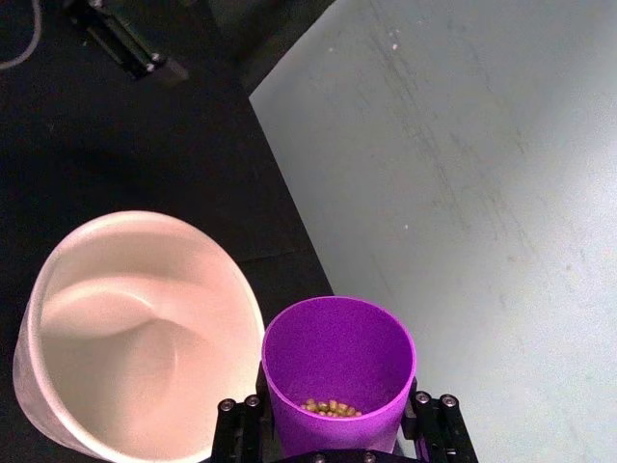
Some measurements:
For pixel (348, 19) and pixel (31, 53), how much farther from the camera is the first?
Approximately 18.7 in.
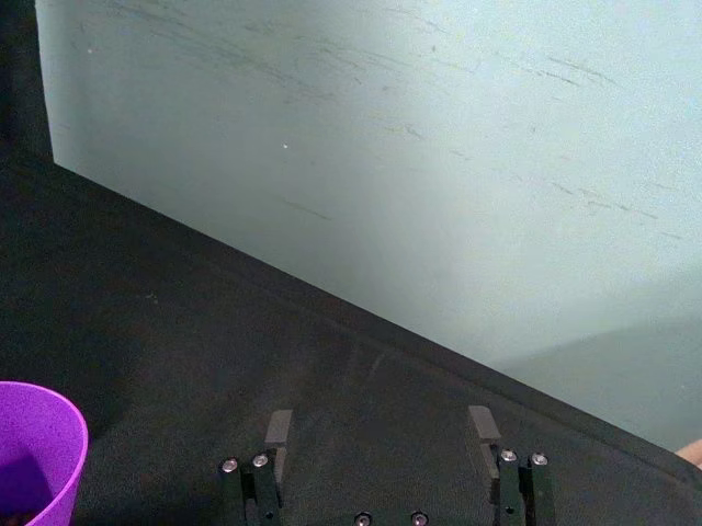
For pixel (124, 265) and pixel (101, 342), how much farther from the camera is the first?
Approximately 2.9 in.
